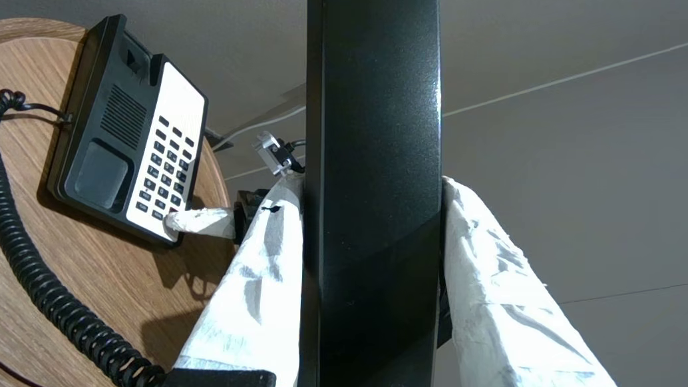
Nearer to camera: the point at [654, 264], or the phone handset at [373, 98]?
phone handset at [373, 98]
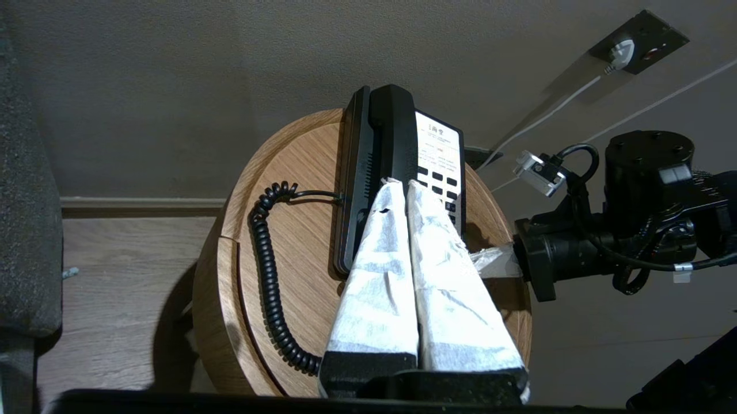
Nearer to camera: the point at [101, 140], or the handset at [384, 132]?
handset at [384, 132]
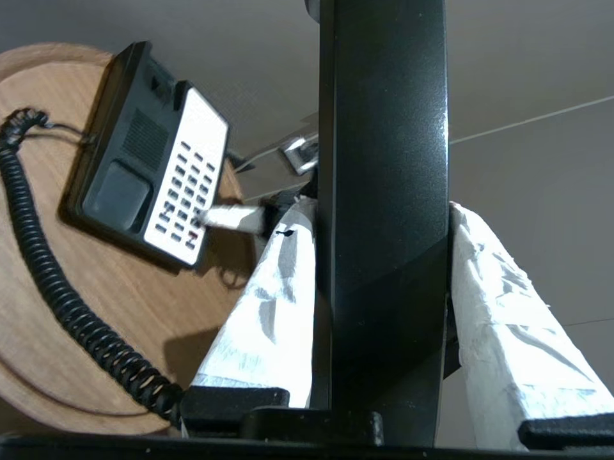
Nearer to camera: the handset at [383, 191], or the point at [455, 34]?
handset at [383, 191]
